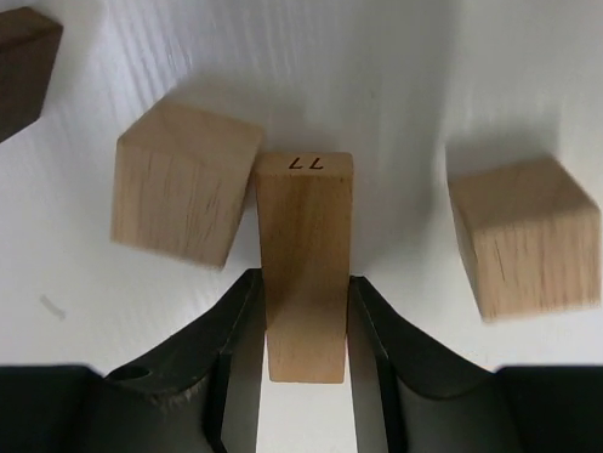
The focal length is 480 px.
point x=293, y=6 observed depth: 11.3 cm
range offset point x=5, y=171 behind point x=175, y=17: 2.8 cm
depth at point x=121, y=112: 13.2 cm
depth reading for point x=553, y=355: 16.8 cm
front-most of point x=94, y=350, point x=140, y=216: point x=140, y=216
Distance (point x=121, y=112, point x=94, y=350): 10.0 cm
